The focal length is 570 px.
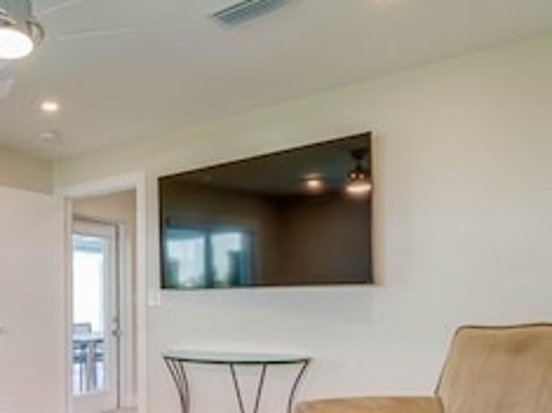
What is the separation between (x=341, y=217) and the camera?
346 centimetres

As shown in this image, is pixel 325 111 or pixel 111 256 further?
pixel 111 256

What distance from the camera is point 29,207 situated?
4173mm

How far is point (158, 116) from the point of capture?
3.86 meters

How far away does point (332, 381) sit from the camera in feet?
11.4

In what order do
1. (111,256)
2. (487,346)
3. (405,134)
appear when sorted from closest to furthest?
1. (487,346)
2. (405,134)
3. (111,256)

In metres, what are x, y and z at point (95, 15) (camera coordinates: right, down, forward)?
(-0.78, -0.81, 2.44)

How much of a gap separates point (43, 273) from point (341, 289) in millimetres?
2258

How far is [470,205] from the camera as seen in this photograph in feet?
10.8

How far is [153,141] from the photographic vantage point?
14.0 ft

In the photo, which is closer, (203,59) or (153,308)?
(203,59)

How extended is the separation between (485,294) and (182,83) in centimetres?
191

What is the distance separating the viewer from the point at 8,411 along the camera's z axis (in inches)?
146

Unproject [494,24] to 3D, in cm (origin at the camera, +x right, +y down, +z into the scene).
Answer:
(88, -77, 309)

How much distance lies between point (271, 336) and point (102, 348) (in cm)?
257

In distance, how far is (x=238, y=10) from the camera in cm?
262

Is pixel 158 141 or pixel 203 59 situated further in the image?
pixel 158 141

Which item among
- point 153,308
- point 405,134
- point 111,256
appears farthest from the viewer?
point 111,256

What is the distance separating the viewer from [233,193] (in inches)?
150

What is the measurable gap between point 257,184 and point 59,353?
6.86ft

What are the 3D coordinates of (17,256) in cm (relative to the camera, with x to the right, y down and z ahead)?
(-194, 36, 399)

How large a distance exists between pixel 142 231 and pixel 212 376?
119cm

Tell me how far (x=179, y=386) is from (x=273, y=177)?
158cm
